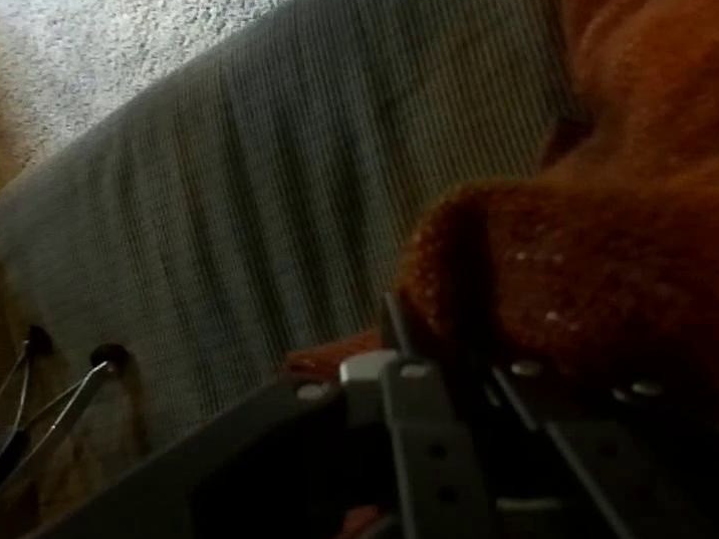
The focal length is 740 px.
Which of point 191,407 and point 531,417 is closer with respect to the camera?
point 531,417

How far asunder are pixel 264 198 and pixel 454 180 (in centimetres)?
16.7

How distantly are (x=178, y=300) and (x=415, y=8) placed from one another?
0.324m

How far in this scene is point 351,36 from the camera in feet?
1.843

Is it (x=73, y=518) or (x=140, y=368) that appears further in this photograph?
(x=140, y=368)

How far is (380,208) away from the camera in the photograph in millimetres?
550

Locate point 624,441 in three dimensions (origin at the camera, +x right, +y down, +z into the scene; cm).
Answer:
(3.6, 2.3, 10.4)

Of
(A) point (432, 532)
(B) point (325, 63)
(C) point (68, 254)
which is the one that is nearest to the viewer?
(A) point (432, 532)

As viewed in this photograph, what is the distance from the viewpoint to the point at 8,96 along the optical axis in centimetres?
161.9

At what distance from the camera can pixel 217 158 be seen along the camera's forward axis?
63.4cm

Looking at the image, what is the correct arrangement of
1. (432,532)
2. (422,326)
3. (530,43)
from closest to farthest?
1. (432,532)
2. (422,326)
3. (530,43)

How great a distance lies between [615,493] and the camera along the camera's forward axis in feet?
0.304

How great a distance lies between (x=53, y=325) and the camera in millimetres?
760

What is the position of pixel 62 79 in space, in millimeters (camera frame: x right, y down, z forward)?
(-622, -399, 1493)

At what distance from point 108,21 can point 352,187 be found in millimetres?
1073

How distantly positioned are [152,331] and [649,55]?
19.78 inches

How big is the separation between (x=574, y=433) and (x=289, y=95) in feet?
1.708

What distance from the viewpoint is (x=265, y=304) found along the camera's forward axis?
1.982ft

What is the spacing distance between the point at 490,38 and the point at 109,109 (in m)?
1.070

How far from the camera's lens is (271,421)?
11.2 cm

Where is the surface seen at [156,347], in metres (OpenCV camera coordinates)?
(-0.190, 0.073, 0.677)

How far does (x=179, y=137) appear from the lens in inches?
26.04

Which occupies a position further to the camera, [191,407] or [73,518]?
[191,407]
